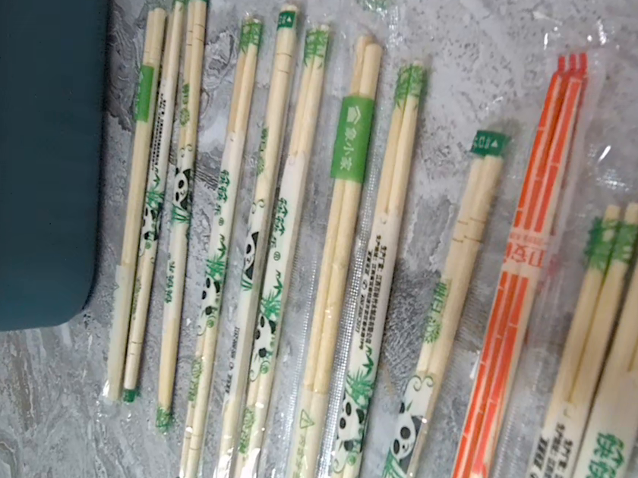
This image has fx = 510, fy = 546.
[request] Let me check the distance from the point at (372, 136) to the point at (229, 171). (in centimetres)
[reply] around 8.0 centimetres
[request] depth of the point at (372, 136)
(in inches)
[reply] around 7.3 inches
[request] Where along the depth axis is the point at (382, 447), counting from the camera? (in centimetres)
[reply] around 17.0 centimetres
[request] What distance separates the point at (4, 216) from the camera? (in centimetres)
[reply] around 28.8 centimetres
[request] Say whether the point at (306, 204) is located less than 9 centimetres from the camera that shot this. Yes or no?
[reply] no
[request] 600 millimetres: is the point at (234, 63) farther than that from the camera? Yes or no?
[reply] no
